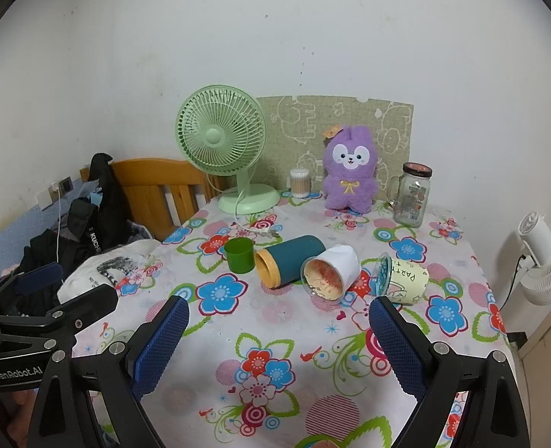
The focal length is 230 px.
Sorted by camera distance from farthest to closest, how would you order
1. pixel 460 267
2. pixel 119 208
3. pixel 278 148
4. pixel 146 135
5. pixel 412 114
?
pixel 119 208
pixel 146 135
pixel 278 148
pixel 412 114
pixel 460 267

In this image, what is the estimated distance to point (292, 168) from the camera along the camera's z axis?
2.251 feet

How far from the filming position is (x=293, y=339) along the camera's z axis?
282 millimetres

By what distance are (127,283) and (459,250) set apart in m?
0.709

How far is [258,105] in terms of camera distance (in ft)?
1.468

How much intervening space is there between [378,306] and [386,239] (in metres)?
0.406

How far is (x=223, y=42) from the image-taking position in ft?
1.752

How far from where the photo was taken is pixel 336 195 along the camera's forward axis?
0.565 metres

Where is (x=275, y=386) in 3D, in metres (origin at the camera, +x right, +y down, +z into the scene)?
(0.000, 0.189, 0.225)

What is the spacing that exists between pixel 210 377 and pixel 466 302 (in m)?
0.412

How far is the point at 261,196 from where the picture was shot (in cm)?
64.2

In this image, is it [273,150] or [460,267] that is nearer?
[460,267]

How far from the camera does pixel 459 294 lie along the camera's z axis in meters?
0.301

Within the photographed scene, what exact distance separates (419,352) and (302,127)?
2.087ft

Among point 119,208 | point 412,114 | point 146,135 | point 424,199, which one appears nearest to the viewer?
point 424,199

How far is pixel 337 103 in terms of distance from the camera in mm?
550

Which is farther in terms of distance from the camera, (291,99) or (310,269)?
(291,99)

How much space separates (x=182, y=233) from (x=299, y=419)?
474mm

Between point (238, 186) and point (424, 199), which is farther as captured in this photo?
point (238, 186)

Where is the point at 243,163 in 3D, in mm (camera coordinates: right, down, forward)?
(-73, -139, 524)

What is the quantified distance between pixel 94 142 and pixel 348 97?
1179mm

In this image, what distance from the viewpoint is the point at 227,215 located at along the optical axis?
0.607 meters

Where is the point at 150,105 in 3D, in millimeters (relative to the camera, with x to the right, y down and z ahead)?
(-470, -449, 708)
